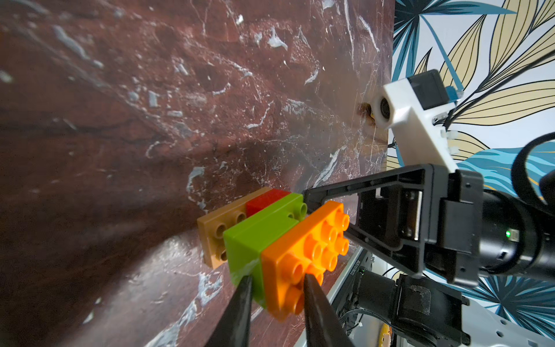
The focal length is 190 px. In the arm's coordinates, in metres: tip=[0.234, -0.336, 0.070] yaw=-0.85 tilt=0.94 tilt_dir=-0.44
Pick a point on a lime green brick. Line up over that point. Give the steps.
Lime green brick: pixel (251, 235)
Where the gripper would land: (276, 282)
Gap right in the image: about -0.004 m
Gap up in the image: about 0.021 m
Image right, in the arm's axes = (cos(yaw), sin(yaw)) = (cos(-0.85), sin(-0.85)) = (0.660, -0.751)
Image up, in the arm's axes = (-sin(yaw), cos(yaw)) = (0.751, 0.660)
Move = gap right * image right + gap up * image up = -0.004 * (0.660, -0.751) + 0.021 * (0.751, 0.660) = (0.013, 0.017) m
Goal = tip + move = (0.234, -0.336) + (0.013, 0.017) = (0.247, -0.319) m
Length of the move = sqrt(0.013^2 + 0.017^2) = 0.021 m
Already lined up (within 0.02 m)? 0.021 >= 0.02, so no
